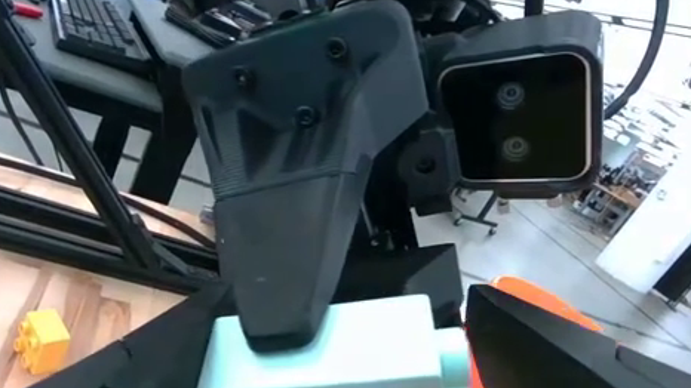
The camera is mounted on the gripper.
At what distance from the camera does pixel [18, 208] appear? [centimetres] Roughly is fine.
44 cm

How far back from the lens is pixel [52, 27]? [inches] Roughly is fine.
32 in

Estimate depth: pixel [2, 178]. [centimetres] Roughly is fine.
48 cm

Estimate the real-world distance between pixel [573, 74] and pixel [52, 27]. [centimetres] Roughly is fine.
92 cm

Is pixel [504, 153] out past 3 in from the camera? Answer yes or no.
yes

